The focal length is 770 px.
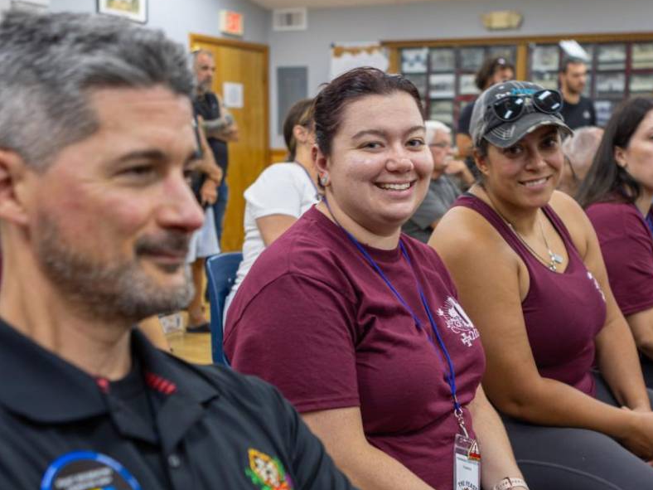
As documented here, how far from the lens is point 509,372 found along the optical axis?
1645 mm

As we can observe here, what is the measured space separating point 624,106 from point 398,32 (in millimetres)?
5382

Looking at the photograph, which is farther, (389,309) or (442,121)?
(442,121)

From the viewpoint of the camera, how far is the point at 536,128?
178 centimetres

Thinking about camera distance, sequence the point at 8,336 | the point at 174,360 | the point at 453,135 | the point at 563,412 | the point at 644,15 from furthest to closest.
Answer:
the point at 453,135
the point at 644,15
the point at 563,412
the point at 174,360
the point at 8,336

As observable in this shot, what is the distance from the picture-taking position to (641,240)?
2203 mm

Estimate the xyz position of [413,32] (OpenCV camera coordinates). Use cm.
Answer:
(85, -206, 747)

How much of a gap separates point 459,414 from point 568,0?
613cm

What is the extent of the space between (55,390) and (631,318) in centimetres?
185

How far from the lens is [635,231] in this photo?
2209mm

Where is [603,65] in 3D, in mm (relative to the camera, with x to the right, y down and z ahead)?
(2436, -1583, 6599)

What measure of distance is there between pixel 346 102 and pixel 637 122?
130 centimetres

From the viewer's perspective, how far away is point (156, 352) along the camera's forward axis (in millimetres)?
888

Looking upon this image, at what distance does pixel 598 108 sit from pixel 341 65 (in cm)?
262

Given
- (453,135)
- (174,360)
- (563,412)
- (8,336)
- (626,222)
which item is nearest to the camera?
(8,336)

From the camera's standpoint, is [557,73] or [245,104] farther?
[245,104]

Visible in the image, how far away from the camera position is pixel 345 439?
124 cm

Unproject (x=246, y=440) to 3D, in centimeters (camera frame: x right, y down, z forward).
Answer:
(-9, 23, 90)

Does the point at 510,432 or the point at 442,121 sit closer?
the point at 510,432

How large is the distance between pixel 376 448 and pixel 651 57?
610 centimetres

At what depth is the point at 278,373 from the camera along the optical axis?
1247mm

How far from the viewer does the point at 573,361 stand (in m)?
1.80

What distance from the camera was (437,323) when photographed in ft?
4.70
